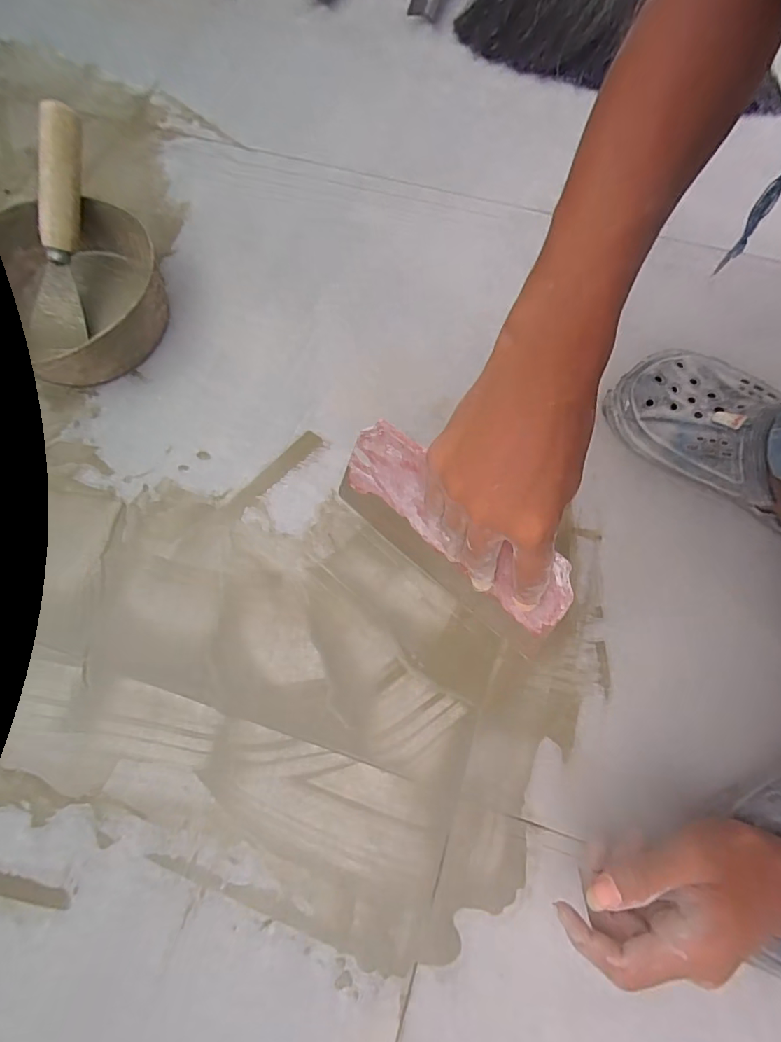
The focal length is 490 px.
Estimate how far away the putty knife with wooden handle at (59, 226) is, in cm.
46.9
